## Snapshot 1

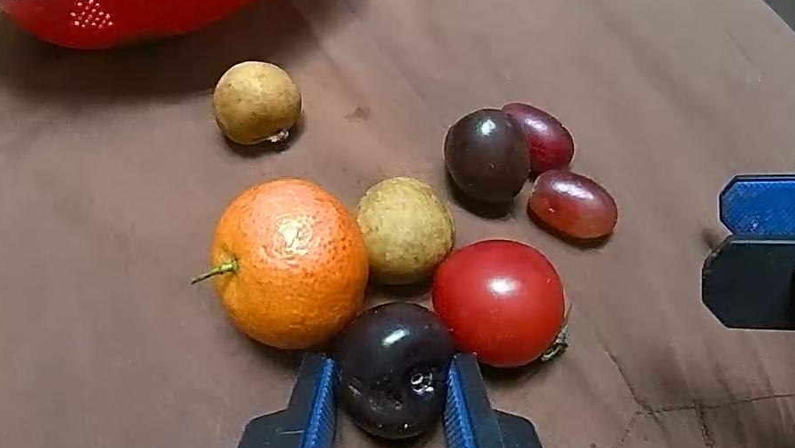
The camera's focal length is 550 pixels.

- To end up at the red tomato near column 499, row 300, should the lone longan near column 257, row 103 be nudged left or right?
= right
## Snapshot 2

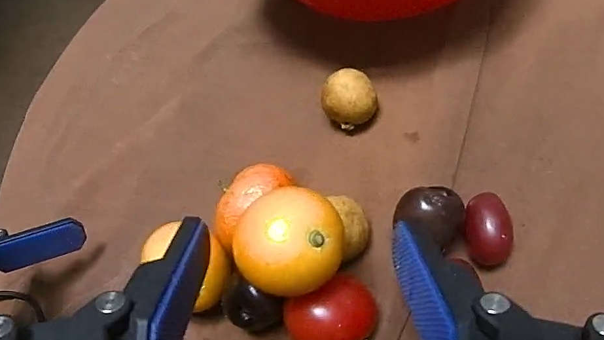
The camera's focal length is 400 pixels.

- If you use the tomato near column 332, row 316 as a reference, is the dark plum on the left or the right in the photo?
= right
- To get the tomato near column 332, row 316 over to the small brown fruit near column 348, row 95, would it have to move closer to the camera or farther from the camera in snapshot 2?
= farther
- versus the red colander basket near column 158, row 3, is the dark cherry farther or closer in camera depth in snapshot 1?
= closer
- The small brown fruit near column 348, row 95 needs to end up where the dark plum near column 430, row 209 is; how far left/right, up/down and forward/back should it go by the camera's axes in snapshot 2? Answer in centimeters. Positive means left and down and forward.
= (-2, 4, -5)
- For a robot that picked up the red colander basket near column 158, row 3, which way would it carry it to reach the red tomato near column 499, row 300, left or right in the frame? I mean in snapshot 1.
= right
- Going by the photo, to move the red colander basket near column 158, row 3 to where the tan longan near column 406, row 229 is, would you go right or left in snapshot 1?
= right
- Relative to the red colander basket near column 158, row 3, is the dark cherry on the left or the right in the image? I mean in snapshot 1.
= right
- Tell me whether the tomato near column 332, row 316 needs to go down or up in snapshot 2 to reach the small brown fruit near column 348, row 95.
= up
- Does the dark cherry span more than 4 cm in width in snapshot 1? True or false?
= False
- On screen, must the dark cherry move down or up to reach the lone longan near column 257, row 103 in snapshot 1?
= up
